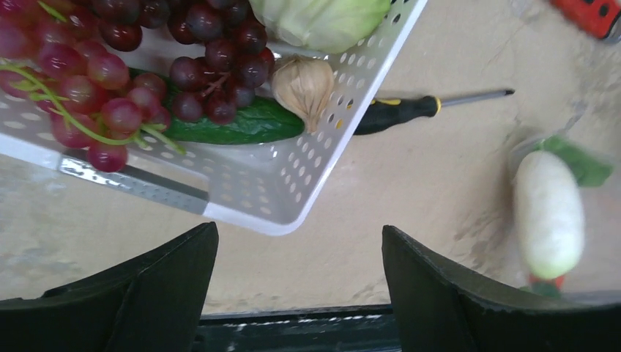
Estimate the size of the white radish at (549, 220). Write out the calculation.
Actual size ≈ 12.6 cm
Endpoints: (537, 151), (560, 275)
Apparent size = √((560 − 537)² + (275 − 151)²) = 126 px
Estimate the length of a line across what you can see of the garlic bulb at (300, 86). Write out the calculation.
Actual size ≈ 4.0 cm
Endpoints: (291, 111), (313, 58)
Apparent size = √((313 − 291)² + (111 − 58)²) = 57 px
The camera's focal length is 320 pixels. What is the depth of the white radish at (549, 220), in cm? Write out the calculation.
Distance from the camera = focal length × actual size ÷ apparent size = 320 × 12.6 ÷ 126 = 32.0 cm
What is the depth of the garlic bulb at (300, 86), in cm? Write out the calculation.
Distance from the camera = focal length × actual size ÷ apparent size = 320 × 4.0 ÷ 57 = 22.5 cm
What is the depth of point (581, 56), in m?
0.34
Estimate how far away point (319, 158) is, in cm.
22.3
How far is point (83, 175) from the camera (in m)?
0.17
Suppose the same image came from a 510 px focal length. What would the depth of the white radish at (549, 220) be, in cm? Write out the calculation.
Distance from the camera = focal length × actual size ÷ apparent size = 510 × 12.6 ÷ 126 = 51.0 cm
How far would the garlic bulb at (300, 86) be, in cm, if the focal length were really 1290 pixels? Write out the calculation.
Distance from the camera = focal length × actual size ÷ apparent size = 1290 × 4.0 ÷ 57 = 90.5 cm
